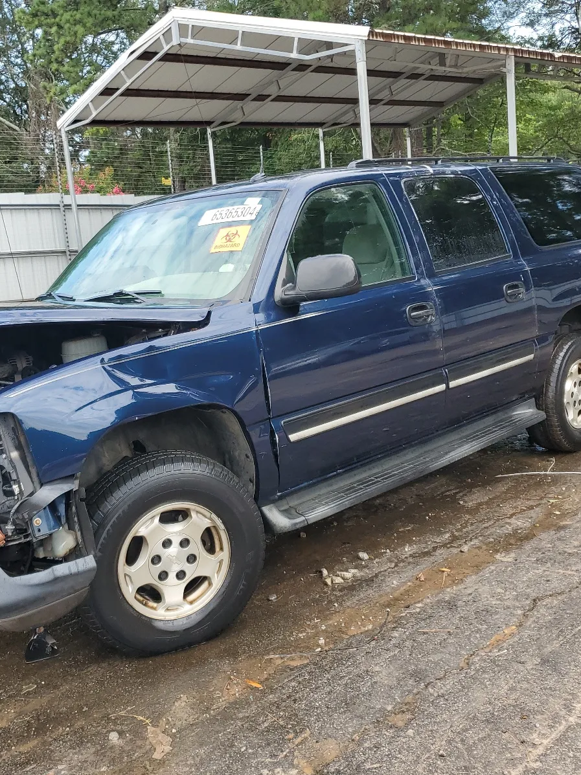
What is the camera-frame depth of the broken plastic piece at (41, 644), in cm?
288.3
